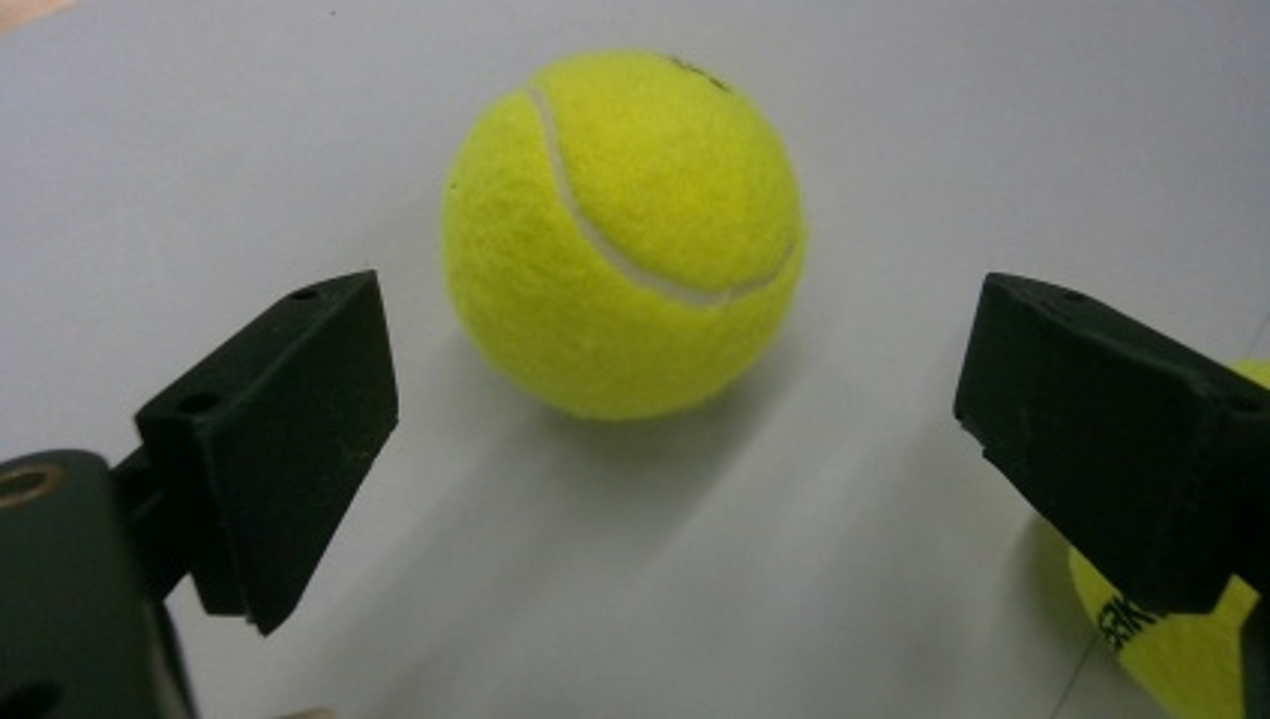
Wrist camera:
Question: Tell me the width of the tennis ball near column 624, row 232 in the real world. Use cm. No need to be exact.
Answer: 6cm

Question: The tennis ball near column 624, row 232 — depth, in cm? No need to be exact.
Answer: 9cm

